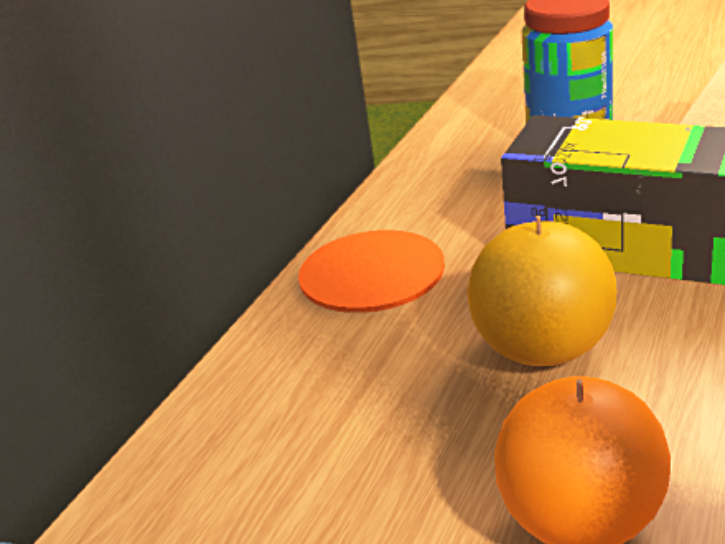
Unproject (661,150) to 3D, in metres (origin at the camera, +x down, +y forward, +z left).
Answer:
(-0.074, 0.577, -0.182)

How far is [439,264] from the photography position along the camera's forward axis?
637 millimetres

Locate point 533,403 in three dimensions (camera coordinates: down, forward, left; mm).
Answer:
(56, 409, -73)

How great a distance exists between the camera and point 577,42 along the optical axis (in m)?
0.705

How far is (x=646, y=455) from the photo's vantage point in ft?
1.267

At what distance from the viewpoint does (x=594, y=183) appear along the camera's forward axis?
0.580 metres

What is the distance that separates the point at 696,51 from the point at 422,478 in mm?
615

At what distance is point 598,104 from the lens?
73.6 cm

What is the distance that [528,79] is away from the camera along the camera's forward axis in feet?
2.446

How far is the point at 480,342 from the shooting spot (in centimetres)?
56.4

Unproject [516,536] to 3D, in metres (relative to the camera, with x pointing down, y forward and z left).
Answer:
(0.120, 0.434, -0.070)

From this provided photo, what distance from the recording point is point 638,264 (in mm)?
596

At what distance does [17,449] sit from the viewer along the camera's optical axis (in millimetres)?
943
